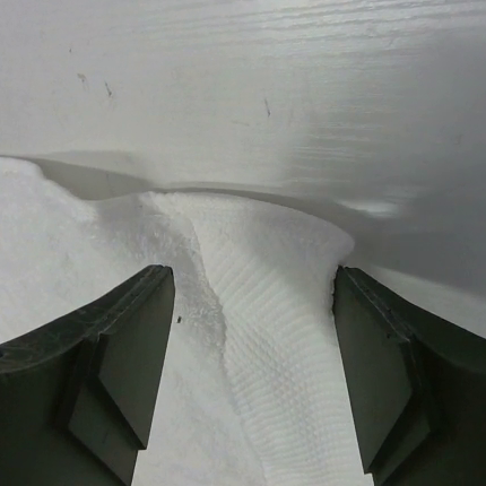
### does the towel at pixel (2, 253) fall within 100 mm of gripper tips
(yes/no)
no

